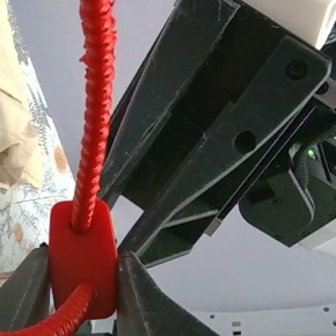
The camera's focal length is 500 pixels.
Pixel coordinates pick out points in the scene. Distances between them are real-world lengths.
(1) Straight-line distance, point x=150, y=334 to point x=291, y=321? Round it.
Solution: 45 cm
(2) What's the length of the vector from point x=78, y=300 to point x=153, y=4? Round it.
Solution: 62 cm
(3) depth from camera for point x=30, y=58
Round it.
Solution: 71 cm
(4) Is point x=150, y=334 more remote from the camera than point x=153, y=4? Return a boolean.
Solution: False
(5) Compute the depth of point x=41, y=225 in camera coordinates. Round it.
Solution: 60 cm
